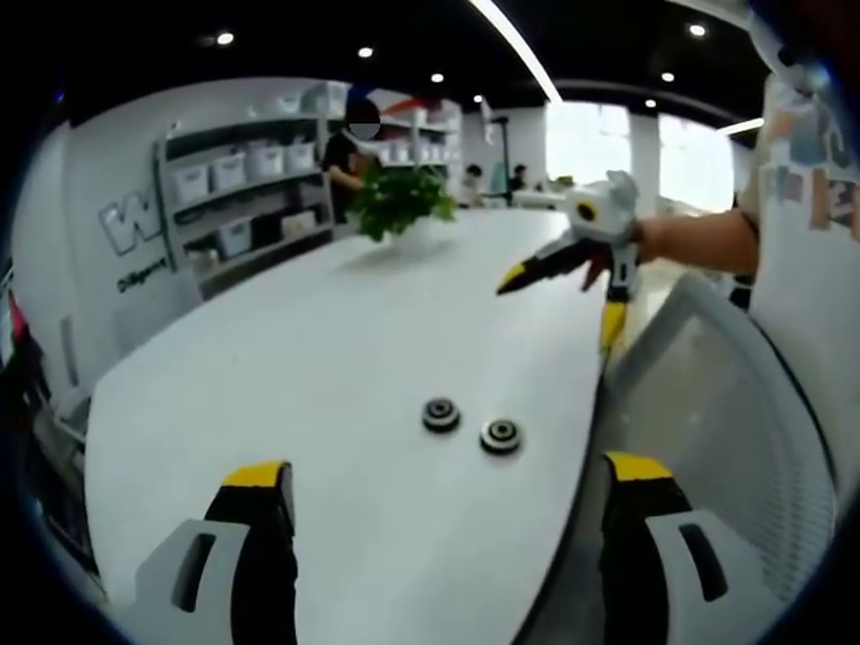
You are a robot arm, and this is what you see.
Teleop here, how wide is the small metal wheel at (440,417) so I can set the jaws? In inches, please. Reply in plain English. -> It measures about 1.6 inches.
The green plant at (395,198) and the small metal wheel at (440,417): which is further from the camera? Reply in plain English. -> It's the green plant.
